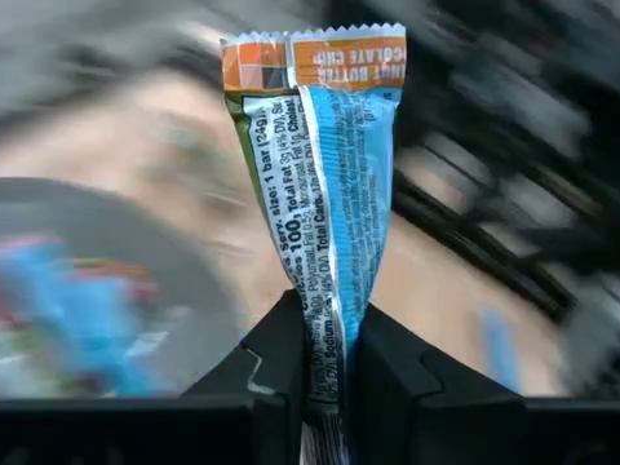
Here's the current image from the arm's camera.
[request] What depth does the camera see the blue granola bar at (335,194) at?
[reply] 89 mm
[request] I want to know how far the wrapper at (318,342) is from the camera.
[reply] 86 mm
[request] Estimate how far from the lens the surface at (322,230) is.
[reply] 88 mm
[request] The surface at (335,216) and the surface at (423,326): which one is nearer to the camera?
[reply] the surface at (335,216)
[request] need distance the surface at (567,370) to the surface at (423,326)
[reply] 240 mm
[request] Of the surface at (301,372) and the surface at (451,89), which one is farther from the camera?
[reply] the surface at (451,89)
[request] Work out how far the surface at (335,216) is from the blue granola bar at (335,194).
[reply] 5 mm
